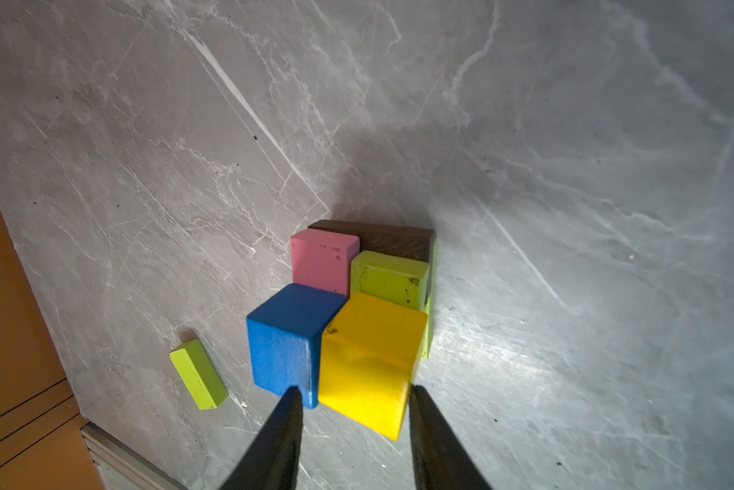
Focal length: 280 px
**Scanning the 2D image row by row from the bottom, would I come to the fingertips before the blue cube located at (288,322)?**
Yes

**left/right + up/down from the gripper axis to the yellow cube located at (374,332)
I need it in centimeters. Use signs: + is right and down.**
[0.7, -2.2]

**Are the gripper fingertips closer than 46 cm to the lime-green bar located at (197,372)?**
Yes

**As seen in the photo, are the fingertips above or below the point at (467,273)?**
Below

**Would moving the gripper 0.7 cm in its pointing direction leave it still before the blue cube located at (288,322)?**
Yes

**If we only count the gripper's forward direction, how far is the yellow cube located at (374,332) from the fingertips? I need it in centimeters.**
0.6

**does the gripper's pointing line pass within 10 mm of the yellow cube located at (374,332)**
No

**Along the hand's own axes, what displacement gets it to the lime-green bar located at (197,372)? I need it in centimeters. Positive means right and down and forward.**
[-14.0, 12.3, 11.4]

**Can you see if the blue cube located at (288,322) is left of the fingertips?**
Yes

